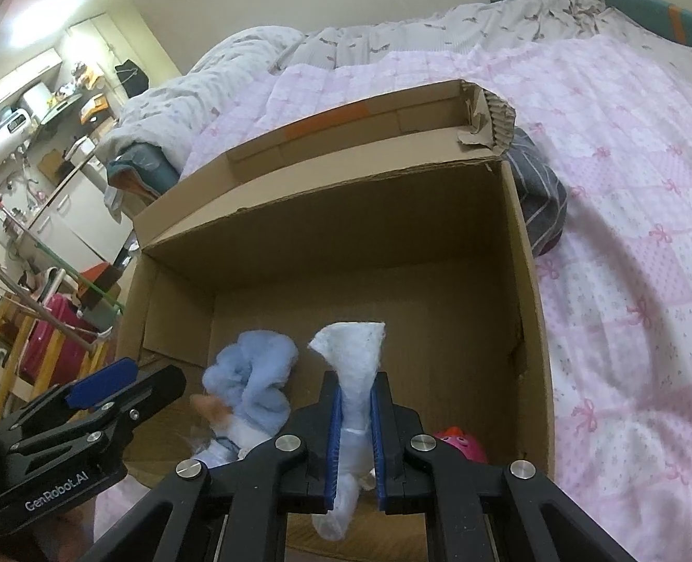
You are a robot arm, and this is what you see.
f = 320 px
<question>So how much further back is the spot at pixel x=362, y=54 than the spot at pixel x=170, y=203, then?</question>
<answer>About 45.4 cm further away.</answer>
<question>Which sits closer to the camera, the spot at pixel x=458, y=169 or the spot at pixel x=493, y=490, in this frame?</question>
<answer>Looks like the spot at pixel x=493, y=490.</answer>
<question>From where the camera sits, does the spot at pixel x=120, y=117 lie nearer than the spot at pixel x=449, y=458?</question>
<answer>No</answer>
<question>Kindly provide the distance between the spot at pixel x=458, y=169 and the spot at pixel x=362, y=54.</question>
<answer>My estimate is 82.3 cm.</answer>
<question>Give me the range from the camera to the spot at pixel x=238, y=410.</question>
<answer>About 22.2 cm.</answer>
